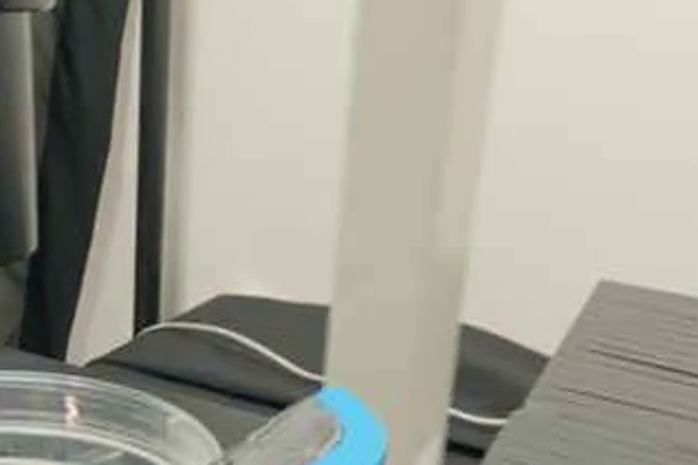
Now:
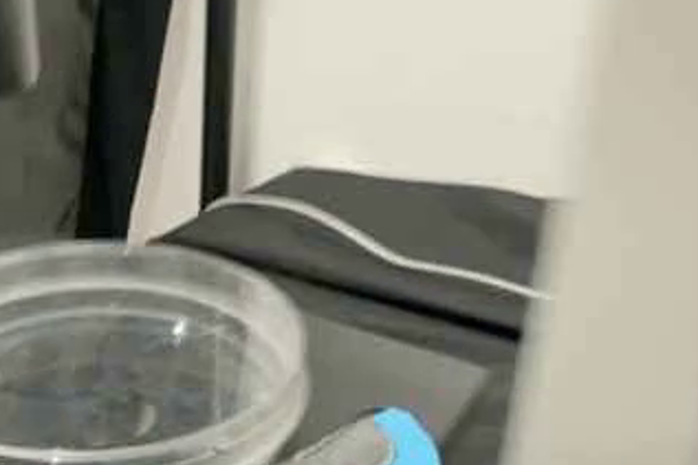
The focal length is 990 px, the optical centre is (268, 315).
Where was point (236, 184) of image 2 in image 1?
[166, 312]
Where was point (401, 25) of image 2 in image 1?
[306, 175]
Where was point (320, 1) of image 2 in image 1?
[237, 155]
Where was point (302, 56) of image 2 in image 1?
[223, 201]
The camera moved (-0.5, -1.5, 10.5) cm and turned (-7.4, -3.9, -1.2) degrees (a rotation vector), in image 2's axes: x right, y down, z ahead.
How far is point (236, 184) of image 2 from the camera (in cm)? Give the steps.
Same point in image 1: (166, 312)
Lens distortion: small
Corrected for the turn = (166, 312) rotated by (7.4, 3.9, 1.2) degrees = (235, 182)
Parallax in y = 182 − 184 = -2 px, too small to triangulate
Depth ≈ 96.2 cm
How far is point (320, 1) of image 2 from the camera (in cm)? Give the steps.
Same point in image 1: (237, 155)
Lens distortion: small
Corrected for the turn = (237, 155) rotated by (7.4, 3.9, 1.2) degrees = (309, 20)
Parallax in y = 20 − 1 = 19 px
Pixels from centre = 20 − 315 = -295 px
Depth = (focal length × move down − pixels from centre × move ahead) / parallax = (990 × (-1.5) − (-295) × 10.5) / 19 = (-1485 − (-3097.5)) / 19 = 1612.5 / 19 = 84.9 cm
